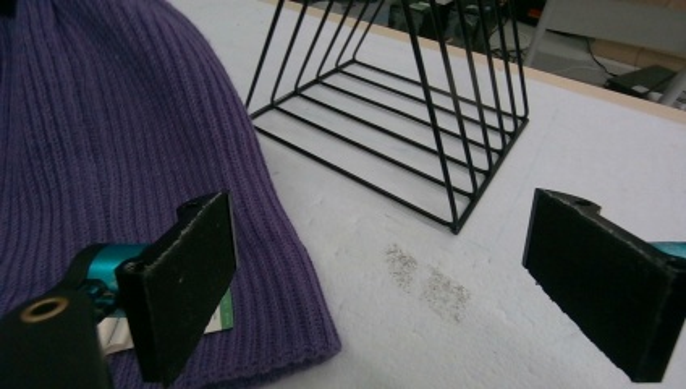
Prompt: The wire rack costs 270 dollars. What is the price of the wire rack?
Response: The wire rack costs 270 dollars.

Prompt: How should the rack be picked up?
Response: Grip it firmly by one of its thin bars and lift it slowly so it doesn't tip or snag on anything.

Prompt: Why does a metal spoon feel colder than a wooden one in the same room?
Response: Metal conducts heat away from your hand faster than wood does.

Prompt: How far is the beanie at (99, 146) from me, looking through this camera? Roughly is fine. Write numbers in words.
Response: Twenty centimetres

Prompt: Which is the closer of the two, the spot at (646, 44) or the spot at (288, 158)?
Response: The spot at (288, 158)

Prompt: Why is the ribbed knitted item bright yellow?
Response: It's purple, not yellow.

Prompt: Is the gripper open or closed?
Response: The gripper is open, with its two jaws held well apart.

